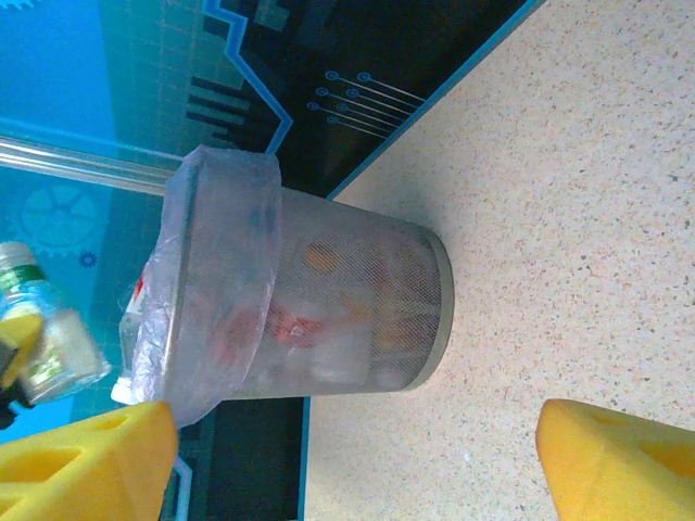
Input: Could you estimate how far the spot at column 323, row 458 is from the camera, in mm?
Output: 721 mm.
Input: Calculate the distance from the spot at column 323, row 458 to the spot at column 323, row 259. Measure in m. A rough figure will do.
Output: 0.47 m.
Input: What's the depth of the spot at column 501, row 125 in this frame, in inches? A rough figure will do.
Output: 17 in.
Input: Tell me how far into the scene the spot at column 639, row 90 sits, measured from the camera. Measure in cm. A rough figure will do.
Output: 30 cm.
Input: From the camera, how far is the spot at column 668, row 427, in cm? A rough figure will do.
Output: 8 cm.
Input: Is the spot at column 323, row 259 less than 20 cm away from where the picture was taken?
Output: No.
